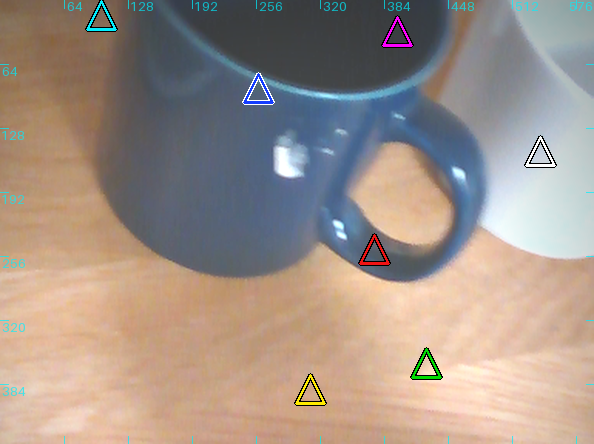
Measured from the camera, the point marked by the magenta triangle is 11.3 inches away.
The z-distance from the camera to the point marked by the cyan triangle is 13.9 inches.
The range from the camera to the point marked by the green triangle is 12.6 inches.
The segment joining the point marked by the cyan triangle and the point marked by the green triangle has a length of 6.9 inches.
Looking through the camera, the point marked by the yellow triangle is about 11.9 inches away.
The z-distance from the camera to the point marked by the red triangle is 12.1 inches.
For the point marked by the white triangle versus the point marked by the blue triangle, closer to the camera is the point marked by the blue triangle.
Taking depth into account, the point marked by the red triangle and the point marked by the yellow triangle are 2.0 inches apart.
